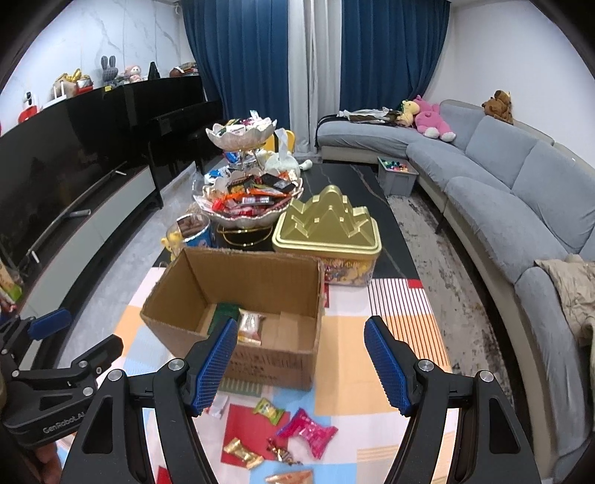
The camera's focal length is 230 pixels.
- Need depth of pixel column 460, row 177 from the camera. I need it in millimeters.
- Roughly 979mm
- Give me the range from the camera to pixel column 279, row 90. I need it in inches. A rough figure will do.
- Roughly 78in
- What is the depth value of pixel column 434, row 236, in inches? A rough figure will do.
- Roughly 49in
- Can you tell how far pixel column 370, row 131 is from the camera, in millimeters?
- Roughly 1629mm
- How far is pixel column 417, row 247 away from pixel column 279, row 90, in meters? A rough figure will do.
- Roughly 2.11m
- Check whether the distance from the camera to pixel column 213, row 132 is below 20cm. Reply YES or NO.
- NO
